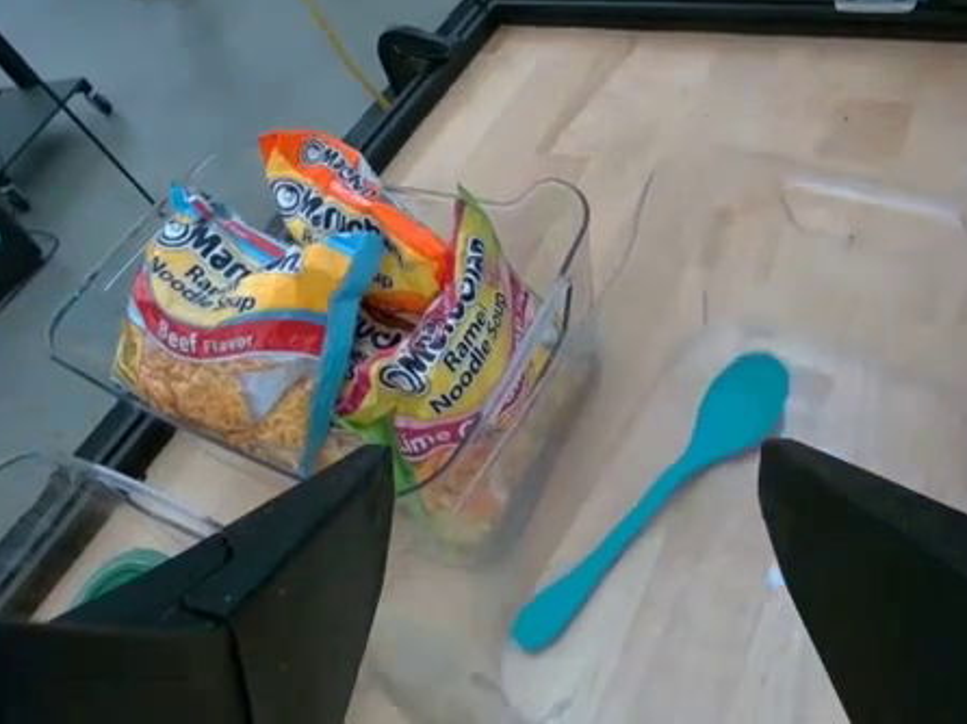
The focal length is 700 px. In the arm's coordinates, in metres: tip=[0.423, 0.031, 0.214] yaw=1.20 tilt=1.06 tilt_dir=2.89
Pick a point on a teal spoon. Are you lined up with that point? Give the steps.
Teal spoon: at (662, 495)
Spot straight below the gripper: below the picture
Offset right in the picture: about 0.019 m
Offset up in the picture: about 0.104 m
Picture right, in the arm's axes = (cos(yaw), sin(yaw)) = (cos(1.20), sin(1.20)) = (0.362, 0.932)
Picture up, in the arm's axes = (-sin(yaw), cos(yaw)) = (-0.932, 0.362)
Move = offset right * picture right + offset up * picture up = 0.019 * (0.362, 0.932) + 0.104 * (-0.932, 0.362) = (-0.090, 0.055) m
New position = tip + move = (0.423, 0.031) + (-0.090, 0.055) = (0.333, 0.086) m
Length of the move = sqrt((-0.090)^2 + 0.055^2) = 0.105 m
Lined up (within 0.02 m)? 0.105 >= 0.02, so no
